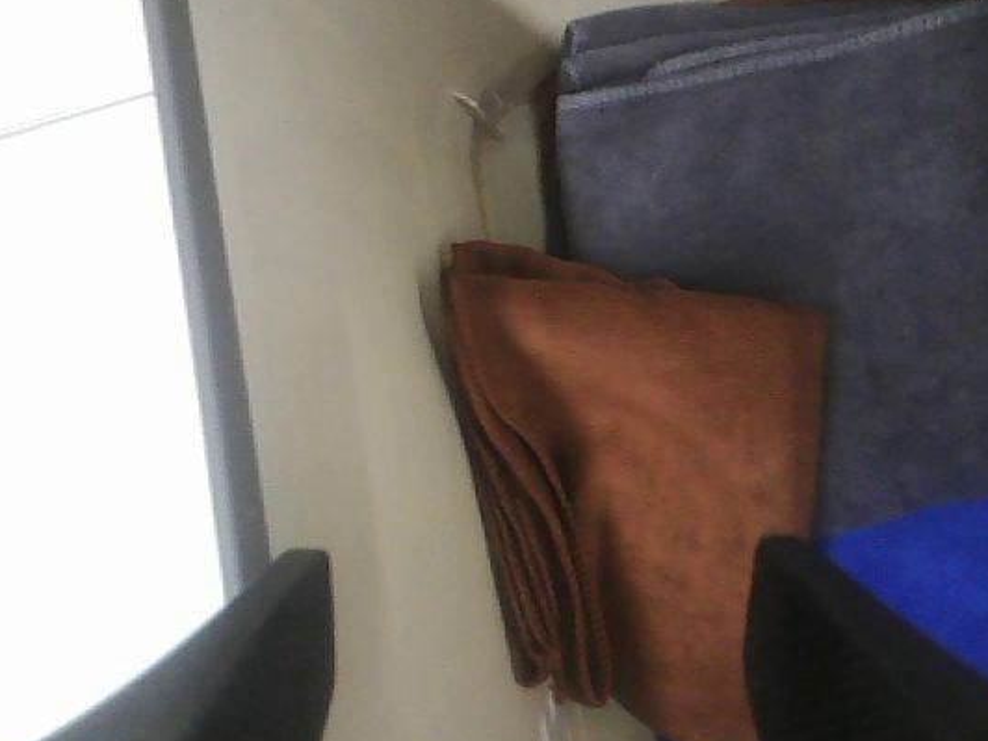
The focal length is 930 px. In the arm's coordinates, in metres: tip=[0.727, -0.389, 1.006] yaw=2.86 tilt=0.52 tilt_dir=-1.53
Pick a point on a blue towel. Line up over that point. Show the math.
Blue towel: pixel (975, 628)
Where the gripper would land: (620, 540)
Offset right in the image ≈ 0.117 m
Offset up in the image ≈ -0.030 m
Image right, in the arm's axes = (cos(yaw), sin(yaw)) = (cos(2.86), sin(2.86)) = (-0.961, 0.278)
Image up, in the arm's axes = (-sin(yaw), cos(yaw)) = (-0.278, -0.961)
Move = offset right * image right + offset up * image up = 0.117 * (-0.961, 0.278) + (-0.030) * (-0.278, -0.961) = (-0.104, 0.061) m
New position = tip + move = (0.727, -0.389) + (-0.104, 0.061) = (0.623, -0.328) m
Length of the move = sqrt((-0.104)^2 + 0.061^2) = 0.121 m
Already lined up (within 0.02 m)? 0.121 >= 0.02, so no
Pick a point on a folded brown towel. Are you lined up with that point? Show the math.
Folded brown towel: pixel (652, 506)
Where the gripper would land: (620, 540)
Offset right in the image ≈ 0.010 m
Offset up in the image ≈ 0.011 m
Image right, in the arm's axes = (cos(yaw), sin(yaw)) = (cos(2.86), sin(2.86)) = (-0.961, 0.278)
Image up, in the arm's axes = (-sin(yaw), cos(yaw)) = (-0.278, -0.961)
Move = offset right * image right + offset up * image up = 0.010 * (-0.961, 0.278) + 0.011 * (-0.278, -0.961) = (-0.013, -0.008) m
New position = tip + move = (0.727, -0.389) + (-0.013, -0.008) = (0.714, -0.397) m
Length of the move = sqrt((-0.013)^2 + (-0.008)^2) = 0.015 m
Lined up (within 0.02 m)? 0.015 < 0.02, so yes
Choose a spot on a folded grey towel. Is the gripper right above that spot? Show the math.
Folded grey towel: pixel (810, 201)
Where the gripper would land: (620, 540)
Offset right in the image ≈ 0.066 m
Offset up in the image ≈ 0.117 m
Image right, in the arm's axes = (cos(yaw), sin(yaw)) = (cos(2.86), sin(2.86)) = (-0.961, 0.278)
Image up, in the arm's axes = (-sin(yaw), cos(yaw)) = (-0.278, -0.961)
Move = offset right * image right + offset up * image up = 0.066 * (-0.961, 0.278) + 0.117 * (-0.278, -0.961) = (-0.096, -0.094) m
New position = tip + move = (0.727, -0.389) + (-0.096, -0.094) = (0.631, -0.483) m
Length of the move = sqrt((-0.096)^2 + (-0.094)^2) = 0.134 m
Lined up (within 0.02 m)? 0.134 >= 0.02, so no
